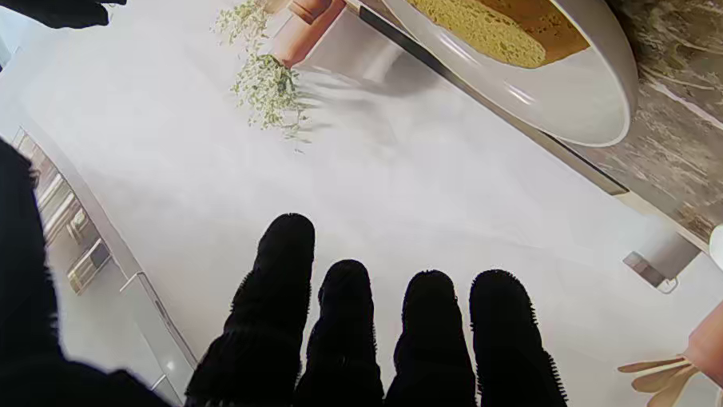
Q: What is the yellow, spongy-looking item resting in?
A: A white dish
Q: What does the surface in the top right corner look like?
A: It is brownish-grey with mottled, streaky markings.
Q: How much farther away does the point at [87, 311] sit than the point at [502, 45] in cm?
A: 51.0 centimetres
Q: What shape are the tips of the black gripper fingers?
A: The fingertips are rounded.
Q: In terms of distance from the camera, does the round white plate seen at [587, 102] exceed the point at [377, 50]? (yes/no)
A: no
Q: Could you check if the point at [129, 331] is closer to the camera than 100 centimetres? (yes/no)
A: yes
